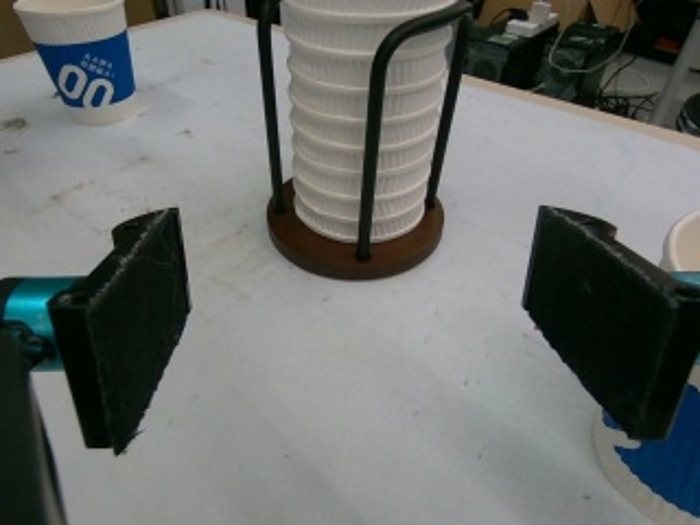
Please estimate how far the spot at pixel <668, 237> lies from the spot at pixel <191, 178>. (Unit: inches) Leave out the unit. 11.1
Less than 9 inches between the lens and the spot at pixel <64, 57>? Answer yes or no. No.
I want the one farther from the camera, the spot at pixel <276, 469> or the spot at pixel <178, 55>. spot at pixel <178, 55>
How far into the scene is the spot at pixel <191, 178>, counting from the camera? (Unit: inches) Leave out the unit. 13.0
Roughly how far is the spot at pixel <276, 469> from the spot at pixel <64, 57> in the actual scene? (Unit: inches) Leave out the unit. 13.8
Find the depth of the spot at pixel <178, 320>. (Unit: inches) Leave out the unit. 4.1
Is the spot at pixel <180, 184> further back in the scene than the spot at pixel <668, 237>? Answer yes or no. Yes.
